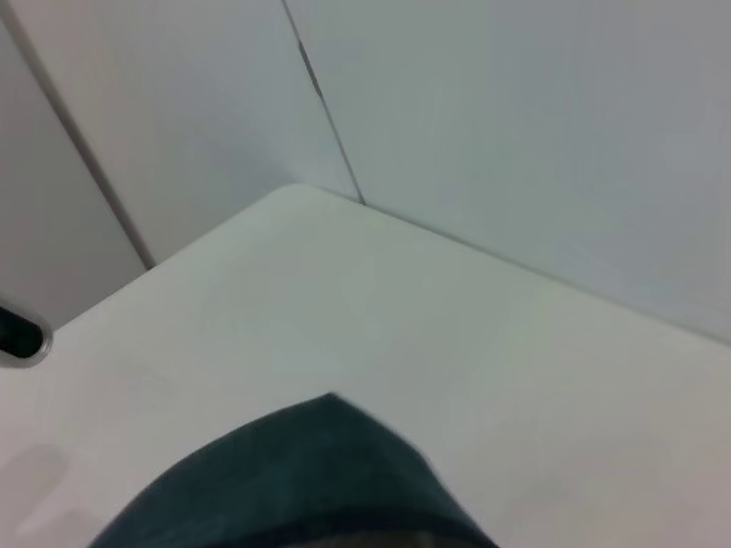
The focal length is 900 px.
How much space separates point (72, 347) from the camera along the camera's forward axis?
2.514 feet

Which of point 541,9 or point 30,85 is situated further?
point 30,85

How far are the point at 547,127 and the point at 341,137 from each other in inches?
8.87

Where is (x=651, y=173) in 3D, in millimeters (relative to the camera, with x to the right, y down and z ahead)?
(159, -56, 501)

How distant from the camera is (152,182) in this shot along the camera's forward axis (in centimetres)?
122.3

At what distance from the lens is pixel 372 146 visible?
0.69 metres

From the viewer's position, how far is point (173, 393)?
65.3 centimetres

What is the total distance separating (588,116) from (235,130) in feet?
1.45

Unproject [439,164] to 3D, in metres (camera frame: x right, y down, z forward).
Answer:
(0.053, -0.079, 0.643)

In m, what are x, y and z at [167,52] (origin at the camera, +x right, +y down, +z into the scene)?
(-0.193, -0.215, 0.879)

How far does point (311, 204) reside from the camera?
80.7cm

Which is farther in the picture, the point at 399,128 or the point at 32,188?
the point at 32,188

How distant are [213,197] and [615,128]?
0.64 meters

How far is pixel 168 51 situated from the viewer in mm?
873

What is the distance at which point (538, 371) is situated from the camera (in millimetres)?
554

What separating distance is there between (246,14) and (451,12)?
9.04 inches

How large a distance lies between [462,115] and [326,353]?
0.621 ft

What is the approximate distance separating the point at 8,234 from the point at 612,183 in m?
1.15

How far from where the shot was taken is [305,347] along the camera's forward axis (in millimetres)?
645

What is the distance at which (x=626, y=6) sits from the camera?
44.5 cm

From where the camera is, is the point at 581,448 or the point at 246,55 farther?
the point at 246,55

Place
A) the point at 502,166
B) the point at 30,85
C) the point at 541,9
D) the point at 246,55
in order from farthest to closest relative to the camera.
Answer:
the point at 30,85, the point at 246,55, the point at 502,166, the point at 541,9

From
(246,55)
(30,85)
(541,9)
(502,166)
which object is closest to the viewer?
(541,9)
